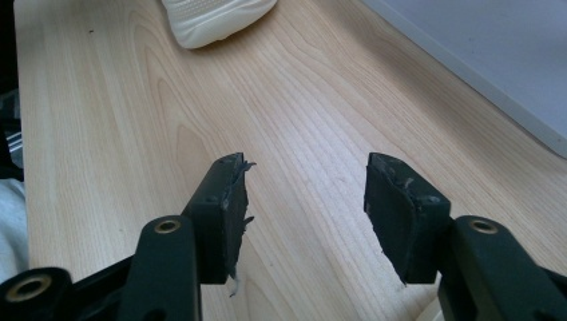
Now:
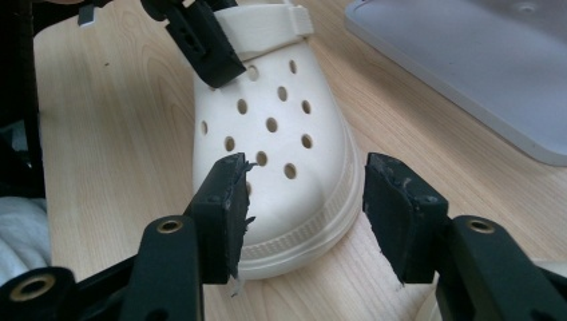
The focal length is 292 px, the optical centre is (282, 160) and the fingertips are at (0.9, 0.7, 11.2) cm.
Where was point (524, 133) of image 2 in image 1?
[550, 124]
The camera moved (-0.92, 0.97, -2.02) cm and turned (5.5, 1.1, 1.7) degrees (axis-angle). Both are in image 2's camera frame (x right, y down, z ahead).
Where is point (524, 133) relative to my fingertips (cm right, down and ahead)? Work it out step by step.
Match in image 1: (550, 124)
Lens distortion: small
Without the rotation = (550, 124) rotated by (-5.5, -1.1, -1.7) degrees = (537, 145)
Shift in x = 537 - 524 = 13 px
Pixels from centre = 537 - 282 = 255 px
Depth = (focal length * move right - pixels from centre * move ahead) / shift = (292 * (-0.92) - 255 * (-2.02)) / 13 = (-268.64 - (-515.1)) / 13 = 246.46 / 13 = 19.0 cm
Right of the camera ≈ 16.0 cm
Down from the camera ≈ -1.8 cm
Offset = (right, down, depth) - fingertips = (16.0, -1.8, 19.0) - (0.9, 0.7, 11.2) = (15.1, -2.5, 7.8) cm
Between the fingers? no
